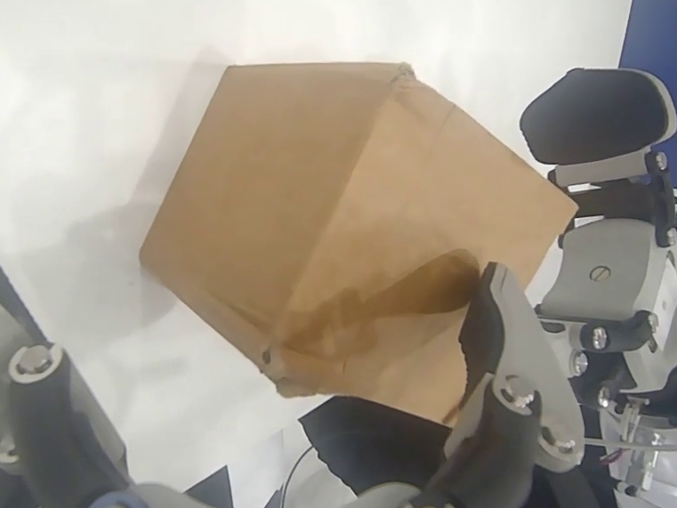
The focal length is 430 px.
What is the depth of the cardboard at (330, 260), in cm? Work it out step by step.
True size ≈ 7.9 cm
Edges: (265, 373), (431, 88)
Size in pixels = √((431 - 265)² + (373 - 88)²) = 330 px
Depth = focal length × true size / size in pixels = 430 × 7.9 / 330 = 10.3 cm
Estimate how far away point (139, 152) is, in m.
0.144
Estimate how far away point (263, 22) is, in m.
0.157
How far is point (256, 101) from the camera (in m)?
0.130
